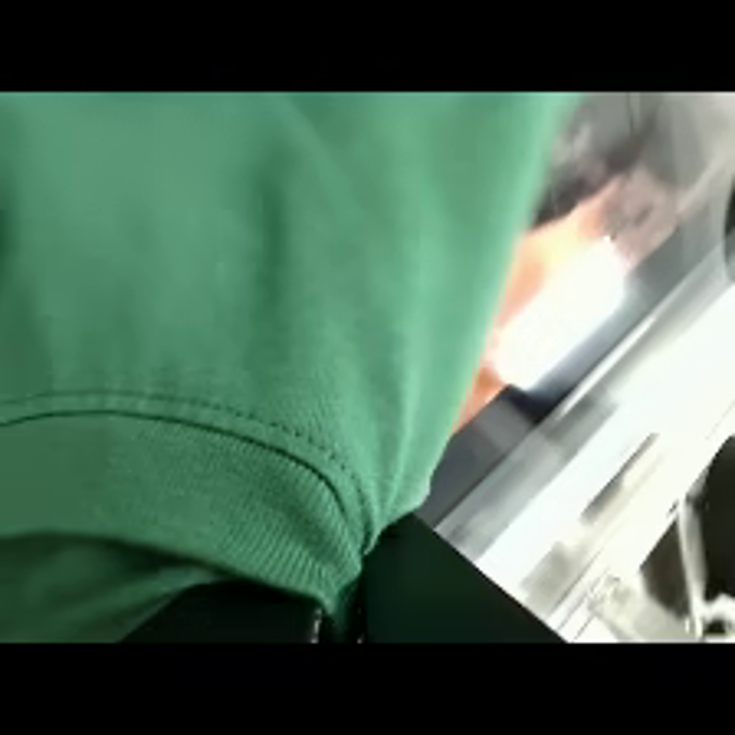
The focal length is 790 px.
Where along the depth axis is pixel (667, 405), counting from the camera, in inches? It's about 23.7in away.
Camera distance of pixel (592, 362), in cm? About 54.4cm from the camera.
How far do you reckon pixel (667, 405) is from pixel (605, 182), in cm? Roughly 19.7cm in a straight line.
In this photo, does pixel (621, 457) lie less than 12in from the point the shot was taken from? nope
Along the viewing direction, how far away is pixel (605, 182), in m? That's 0.496m.
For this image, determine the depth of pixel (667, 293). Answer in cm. Pixel (667, 293) sits about 59.5cm away.
